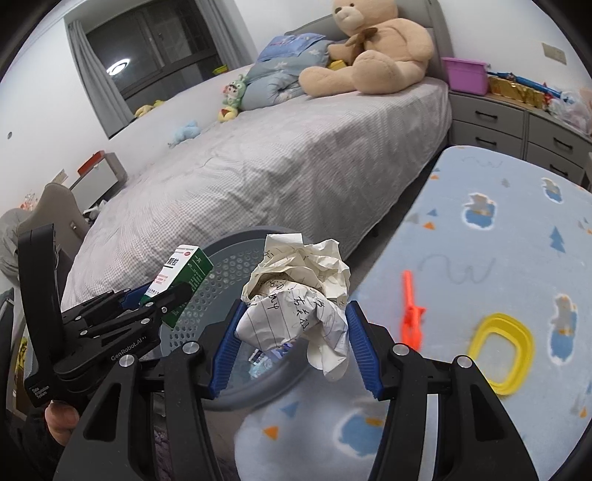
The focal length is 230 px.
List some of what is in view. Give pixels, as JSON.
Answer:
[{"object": "blue blanket", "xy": [500, 229]}, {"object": "yellow ring", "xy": [503, 355]}]

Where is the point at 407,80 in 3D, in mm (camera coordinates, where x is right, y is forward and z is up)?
(449, 654, 682)

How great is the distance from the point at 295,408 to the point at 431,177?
0.398 meters

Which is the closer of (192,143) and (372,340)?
(372,340)

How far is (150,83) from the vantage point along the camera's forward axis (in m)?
1.518

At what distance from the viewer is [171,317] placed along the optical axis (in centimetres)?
17.2

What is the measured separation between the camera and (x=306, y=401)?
171mm

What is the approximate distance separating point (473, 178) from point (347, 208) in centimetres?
37.0

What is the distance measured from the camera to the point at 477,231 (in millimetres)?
228

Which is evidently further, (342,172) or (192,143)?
(192,143)

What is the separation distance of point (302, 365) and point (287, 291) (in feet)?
0.364

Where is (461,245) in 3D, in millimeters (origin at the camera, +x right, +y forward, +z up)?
(202, 226, 2)

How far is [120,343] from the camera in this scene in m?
0.095

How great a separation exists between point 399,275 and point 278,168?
342mm

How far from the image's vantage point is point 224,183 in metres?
0.438

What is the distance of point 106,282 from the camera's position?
1.102ft

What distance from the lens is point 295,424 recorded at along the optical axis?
15.7cm

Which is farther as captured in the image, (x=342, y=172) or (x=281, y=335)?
(x=342, y=172)
